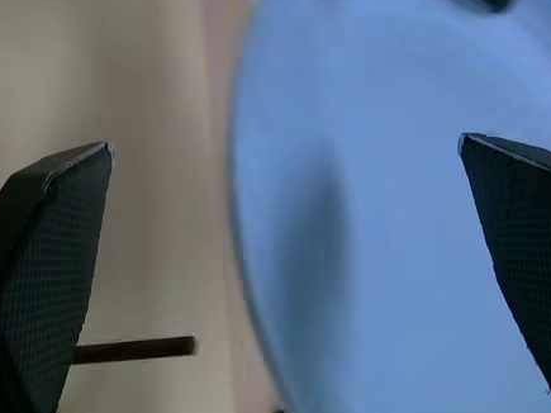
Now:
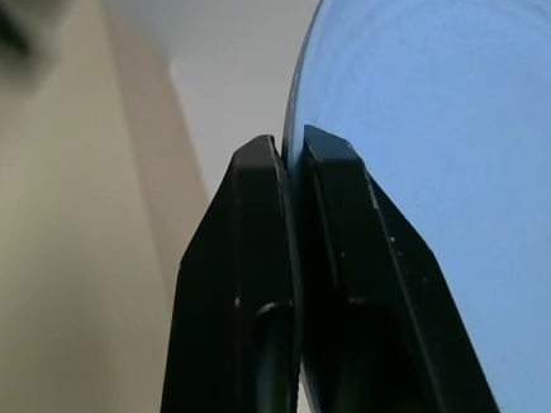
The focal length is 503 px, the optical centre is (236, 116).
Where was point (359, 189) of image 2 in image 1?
on the gripper
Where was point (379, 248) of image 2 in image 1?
on the gripper
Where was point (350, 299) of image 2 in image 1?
on the gripper
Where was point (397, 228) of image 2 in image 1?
on the gripper
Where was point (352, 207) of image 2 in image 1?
on the gripper
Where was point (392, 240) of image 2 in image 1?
on the gripper
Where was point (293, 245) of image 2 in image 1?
on the gripper
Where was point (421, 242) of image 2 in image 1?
on the gripper
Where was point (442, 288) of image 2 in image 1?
on the gripper
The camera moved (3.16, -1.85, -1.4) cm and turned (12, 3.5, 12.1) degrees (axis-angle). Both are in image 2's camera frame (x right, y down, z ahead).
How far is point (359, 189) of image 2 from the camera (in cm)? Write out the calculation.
Match in image 1: it moves with the camera, so can't triangulate
Estimated depth ≈ 7.2 cm
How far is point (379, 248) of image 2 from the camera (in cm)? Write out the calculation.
Match in image 1: it moves with the camera, so can't triangulate
Estimated depth ≈ 6.5 cm
